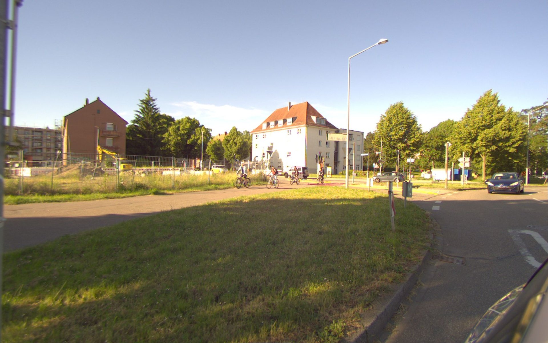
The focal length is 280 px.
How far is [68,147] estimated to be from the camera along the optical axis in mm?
49869

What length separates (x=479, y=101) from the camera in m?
38.5

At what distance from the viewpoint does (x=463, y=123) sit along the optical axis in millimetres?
39001

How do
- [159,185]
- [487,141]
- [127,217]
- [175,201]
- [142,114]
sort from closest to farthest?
[127,217], [175,201], [159,185], [487,141], [142,114]

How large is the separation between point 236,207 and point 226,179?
538 inches

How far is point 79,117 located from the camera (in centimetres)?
5077

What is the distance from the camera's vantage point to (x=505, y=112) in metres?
36.0

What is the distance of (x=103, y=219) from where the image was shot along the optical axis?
7945 millimetres

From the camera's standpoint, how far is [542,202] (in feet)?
42.5

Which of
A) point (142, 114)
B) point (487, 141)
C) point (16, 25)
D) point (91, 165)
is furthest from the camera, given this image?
point (142, 114)

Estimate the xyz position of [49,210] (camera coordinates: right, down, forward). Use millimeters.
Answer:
(-7070, 1295, 9082)

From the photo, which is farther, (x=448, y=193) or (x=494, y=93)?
(x=494, y=93)

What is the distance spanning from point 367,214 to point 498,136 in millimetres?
38116

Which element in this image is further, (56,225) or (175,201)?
(175,201)

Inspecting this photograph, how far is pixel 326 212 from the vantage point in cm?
887

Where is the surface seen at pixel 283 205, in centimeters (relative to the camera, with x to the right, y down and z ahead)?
(51, 137, 1088)

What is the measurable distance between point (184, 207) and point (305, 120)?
61.1 meters

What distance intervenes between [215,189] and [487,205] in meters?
13.9

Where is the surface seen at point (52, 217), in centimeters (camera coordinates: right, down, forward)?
(-622, 134, 808)

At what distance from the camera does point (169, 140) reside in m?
79.5

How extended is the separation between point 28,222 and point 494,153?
51358 millimetres

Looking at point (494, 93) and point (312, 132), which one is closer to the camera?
point (494, 93)

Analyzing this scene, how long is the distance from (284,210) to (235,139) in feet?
202
